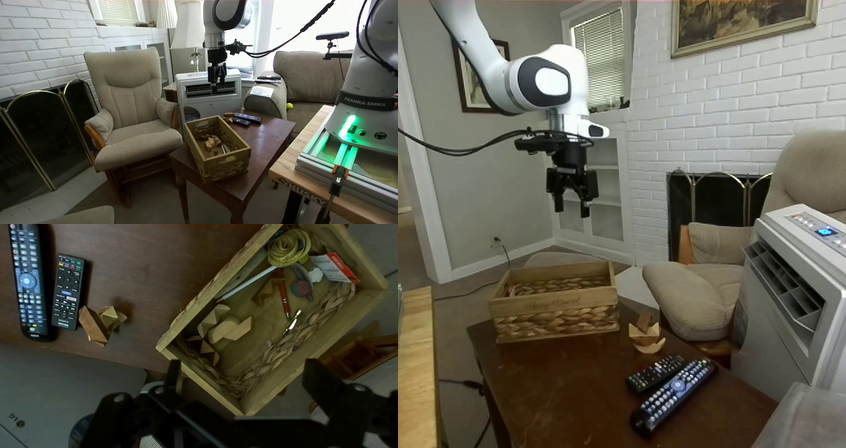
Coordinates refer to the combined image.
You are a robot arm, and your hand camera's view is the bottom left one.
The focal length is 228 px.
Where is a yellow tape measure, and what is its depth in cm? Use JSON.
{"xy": [289, 248], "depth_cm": 36.5}
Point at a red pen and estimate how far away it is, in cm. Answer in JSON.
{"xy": [283, 294], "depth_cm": 42.3}
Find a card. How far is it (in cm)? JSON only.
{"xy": [334, 267], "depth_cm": 36.4}
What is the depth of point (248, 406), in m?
0.391
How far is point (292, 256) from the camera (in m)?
0.368
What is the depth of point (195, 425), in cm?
8.4
